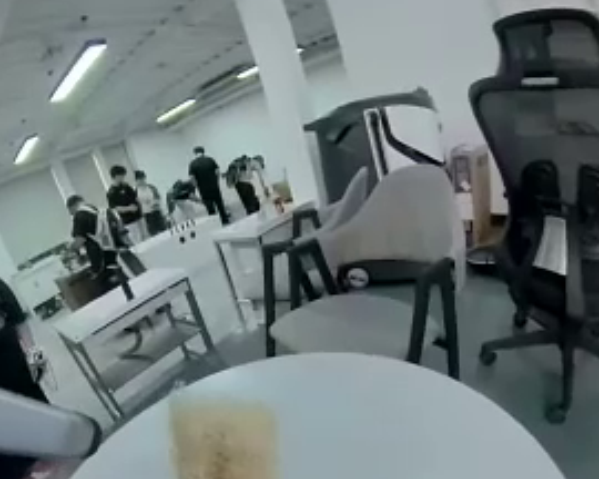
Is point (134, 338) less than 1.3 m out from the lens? No.
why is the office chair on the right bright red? the office chair on the right is actually black, not red.
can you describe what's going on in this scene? it's a tilted view of a bright white room with long ceiling lights, where several people are standing around work tables in the background. closer up there are some chairs, and a pale rounded tabletop sits at the bottom with a tan square patch on it.
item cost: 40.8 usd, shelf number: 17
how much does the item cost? 40.8 usd
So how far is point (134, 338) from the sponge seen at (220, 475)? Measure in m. About 2.14 m.
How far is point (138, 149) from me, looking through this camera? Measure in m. Roughly 5.37 m.
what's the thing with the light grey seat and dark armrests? a chair
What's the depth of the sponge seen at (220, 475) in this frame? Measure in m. 0.08 m, roughly.
